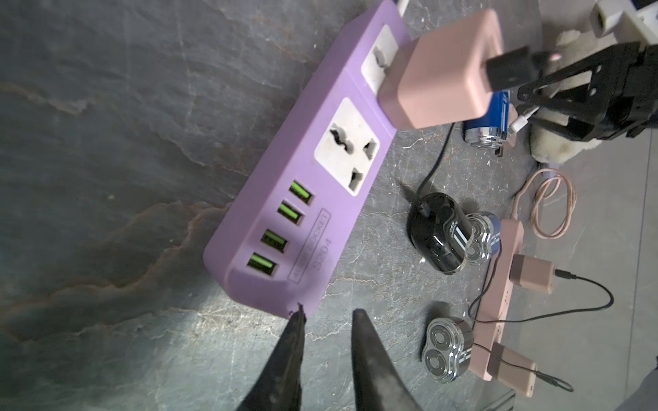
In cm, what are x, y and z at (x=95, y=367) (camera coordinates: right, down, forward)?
(-8.5, 5.9, 8.4)

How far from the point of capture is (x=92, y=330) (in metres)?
0.08

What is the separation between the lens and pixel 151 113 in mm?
87

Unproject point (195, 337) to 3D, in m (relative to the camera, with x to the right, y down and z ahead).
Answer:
(-0.060, 0.060, 0.104)

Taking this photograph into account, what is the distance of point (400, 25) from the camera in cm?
12.8

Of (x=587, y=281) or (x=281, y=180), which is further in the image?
(x=587, y=281)

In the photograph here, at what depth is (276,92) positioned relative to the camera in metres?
0.12

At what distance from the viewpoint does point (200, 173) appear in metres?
0.10

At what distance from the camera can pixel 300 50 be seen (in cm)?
12.3

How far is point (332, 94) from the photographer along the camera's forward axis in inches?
3.99

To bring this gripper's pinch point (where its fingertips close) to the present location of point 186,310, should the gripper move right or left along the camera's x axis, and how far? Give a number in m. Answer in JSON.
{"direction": "left", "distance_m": 0.062}

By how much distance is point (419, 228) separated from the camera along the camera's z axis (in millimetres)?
194

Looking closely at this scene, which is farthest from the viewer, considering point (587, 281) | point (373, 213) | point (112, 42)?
point (587, 281)

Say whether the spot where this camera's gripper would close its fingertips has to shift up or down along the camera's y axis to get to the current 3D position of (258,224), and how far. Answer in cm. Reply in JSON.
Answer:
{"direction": "up", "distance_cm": 4.1}

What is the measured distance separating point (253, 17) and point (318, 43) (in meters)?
0.04

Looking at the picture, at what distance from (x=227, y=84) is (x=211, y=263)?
7.3 centimetres

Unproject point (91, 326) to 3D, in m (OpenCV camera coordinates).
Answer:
(-0.084, 0.044, 0.082)

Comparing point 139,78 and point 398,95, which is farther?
point 398,95

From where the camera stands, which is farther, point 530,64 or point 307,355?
point 307,355

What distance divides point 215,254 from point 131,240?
0.03m

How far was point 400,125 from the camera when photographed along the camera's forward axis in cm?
12.6

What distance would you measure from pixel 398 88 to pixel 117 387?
0.17 meters

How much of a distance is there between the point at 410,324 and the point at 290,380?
19.1 centimetres

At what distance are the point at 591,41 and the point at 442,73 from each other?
621 mm

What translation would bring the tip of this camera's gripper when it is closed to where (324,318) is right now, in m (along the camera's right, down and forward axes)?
(-0.002, 0.026, 0.057)

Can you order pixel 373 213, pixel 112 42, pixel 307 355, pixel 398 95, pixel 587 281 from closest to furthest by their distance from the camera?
1. pixel 112 42
2. pixel 398 95
3. pixel 307 355
4. pixel 373 213
5. pixel 587 281

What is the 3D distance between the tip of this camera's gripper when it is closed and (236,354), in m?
0.06
